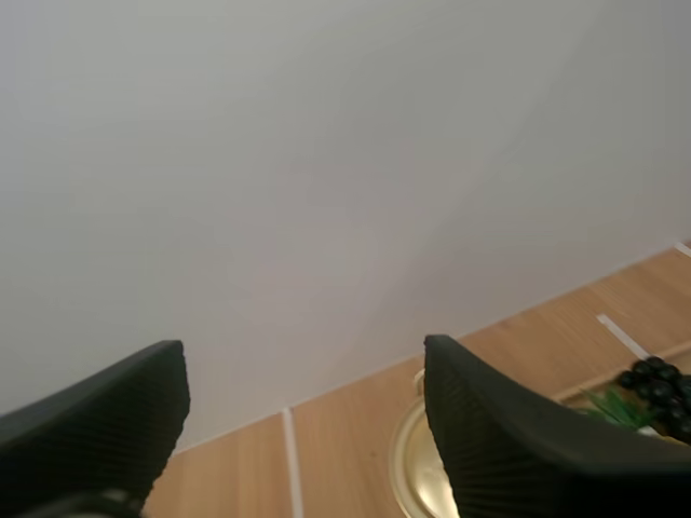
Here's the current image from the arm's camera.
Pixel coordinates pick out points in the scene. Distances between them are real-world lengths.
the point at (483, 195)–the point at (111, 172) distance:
38.6 cm.
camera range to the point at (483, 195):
48.4 cm.
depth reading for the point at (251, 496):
52.3 cm.
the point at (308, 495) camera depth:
50.1 cm.
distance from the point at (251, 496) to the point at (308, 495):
7.9 cm.
